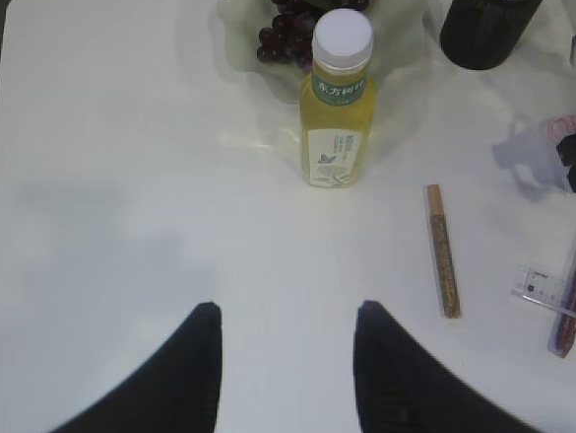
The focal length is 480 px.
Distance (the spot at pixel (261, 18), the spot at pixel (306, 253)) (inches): 10.7
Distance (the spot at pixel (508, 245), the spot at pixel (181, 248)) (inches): 12.5
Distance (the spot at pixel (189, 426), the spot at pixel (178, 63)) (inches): 20.7
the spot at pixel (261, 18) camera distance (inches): 21.3
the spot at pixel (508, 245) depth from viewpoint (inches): 18.5
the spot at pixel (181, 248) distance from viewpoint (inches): 19.0
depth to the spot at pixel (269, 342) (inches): 17.7
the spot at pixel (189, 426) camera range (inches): 3.5
